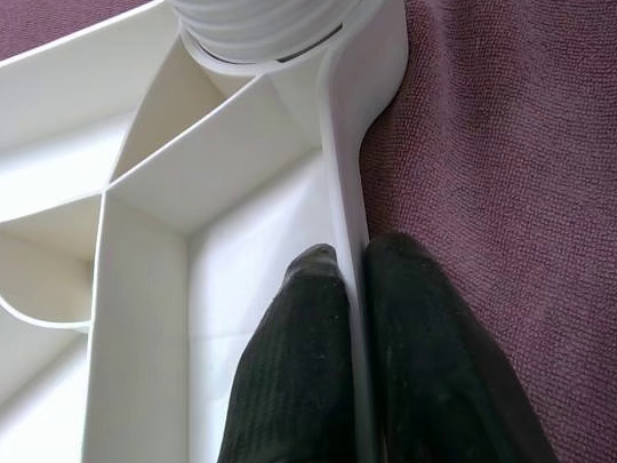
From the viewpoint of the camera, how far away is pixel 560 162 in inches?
4.38

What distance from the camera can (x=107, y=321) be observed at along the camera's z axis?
11.1 centimetres

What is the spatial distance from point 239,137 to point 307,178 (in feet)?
0.072

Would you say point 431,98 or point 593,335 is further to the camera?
point 431,98

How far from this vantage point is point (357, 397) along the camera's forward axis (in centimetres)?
6.8

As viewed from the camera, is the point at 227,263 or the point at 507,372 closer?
the point at 507,372

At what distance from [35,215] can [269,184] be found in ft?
0.215

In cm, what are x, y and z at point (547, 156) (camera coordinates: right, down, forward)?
(5.9, -1.9, 11.3)

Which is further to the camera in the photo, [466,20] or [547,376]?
[466,20]

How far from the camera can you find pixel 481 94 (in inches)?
4.88

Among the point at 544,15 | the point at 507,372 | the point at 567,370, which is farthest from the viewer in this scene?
the point at 544,15

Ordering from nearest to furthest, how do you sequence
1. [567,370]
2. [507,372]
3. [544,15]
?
[507,372]
[567,370]
[544,15]

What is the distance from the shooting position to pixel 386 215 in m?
0.126

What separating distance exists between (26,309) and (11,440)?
5.6cm

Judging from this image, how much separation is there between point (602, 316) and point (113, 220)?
11.7 cm

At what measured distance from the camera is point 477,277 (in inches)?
4.32

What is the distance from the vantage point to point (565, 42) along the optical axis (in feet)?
0.396

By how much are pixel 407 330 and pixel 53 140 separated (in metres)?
0.181

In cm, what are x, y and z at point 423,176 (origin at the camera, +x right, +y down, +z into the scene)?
(3.1, -1.5, 12.3)

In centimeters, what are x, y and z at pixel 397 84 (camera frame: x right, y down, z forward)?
(2.4, -4.0, 12.6)

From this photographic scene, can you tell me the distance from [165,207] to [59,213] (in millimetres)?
29

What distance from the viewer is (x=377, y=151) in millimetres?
131

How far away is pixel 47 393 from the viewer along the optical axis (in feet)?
0.493
